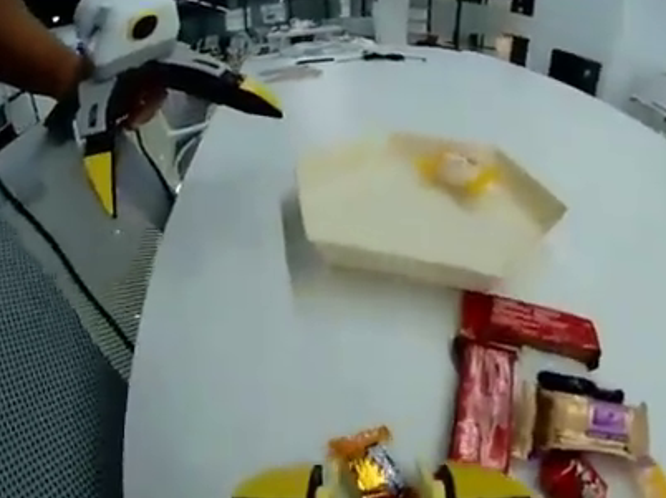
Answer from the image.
deeper of the surface at 411,38 and the surface at 380,462: The surface at 411,38
which farther the surface at 199,191 vs the surface at 318,68: The surface at 318,68
measured depth of the surface at 206,73: 0.274 metres
range to the surface at 429,253: 0.230 metres
the surface at 282,270 distance from viewpoint: 0.236 metres
